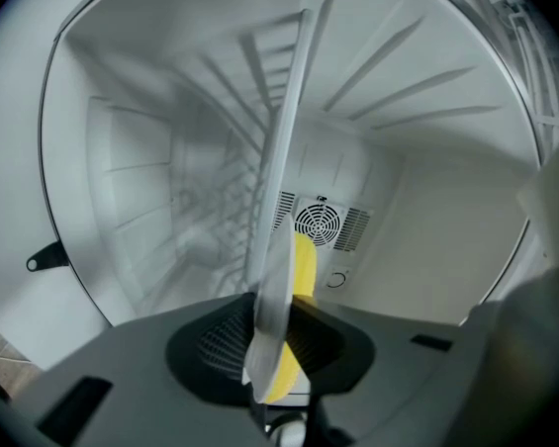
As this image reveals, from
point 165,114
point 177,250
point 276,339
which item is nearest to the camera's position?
point 276,339

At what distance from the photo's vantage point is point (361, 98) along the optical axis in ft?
0.371

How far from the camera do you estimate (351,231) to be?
0.897 feet

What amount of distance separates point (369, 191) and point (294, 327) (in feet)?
0.817

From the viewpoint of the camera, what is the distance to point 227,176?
0.236 meters

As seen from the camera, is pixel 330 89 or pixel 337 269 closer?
pixel 330 89

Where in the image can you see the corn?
(300,265)

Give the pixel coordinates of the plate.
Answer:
(274, 297)

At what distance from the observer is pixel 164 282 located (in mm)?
224

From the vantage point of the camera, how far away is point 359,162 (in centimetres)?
22.3

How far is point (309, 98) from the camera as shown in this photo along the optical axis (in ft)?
0.482

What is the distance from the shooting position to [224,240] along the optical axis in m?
0.287

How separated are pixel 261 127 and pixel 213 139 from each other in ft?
0.268

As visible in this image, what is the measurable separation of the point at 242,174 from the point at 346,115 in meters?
0.179

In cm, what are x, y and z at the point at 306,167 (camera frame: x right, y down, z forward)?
(4.4, -9.0, 23.1)

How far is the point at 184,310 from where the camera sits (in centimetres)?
6.3

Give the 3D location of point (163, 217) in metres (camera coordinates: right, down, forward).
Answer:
(-0.186, -0.010, 0.203)

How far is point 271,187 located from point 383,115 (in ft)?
0.572

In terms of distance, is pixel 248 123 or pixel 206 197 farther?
pixel 206 197
